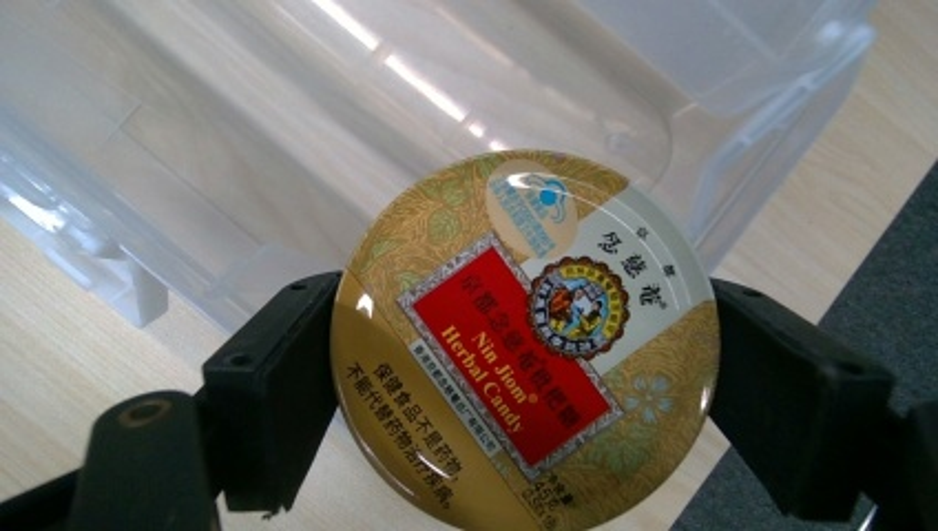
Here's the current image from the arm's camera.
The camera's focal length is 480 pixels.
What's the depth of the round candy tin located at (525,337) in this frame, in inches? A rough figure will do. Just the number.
3

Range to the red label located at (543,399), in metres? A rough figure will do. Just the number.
0.07

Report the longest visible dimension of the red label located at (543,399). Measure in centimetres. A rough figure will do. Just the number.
3

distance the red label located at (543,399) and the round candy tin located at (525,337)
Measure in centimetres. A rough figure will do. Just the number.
1

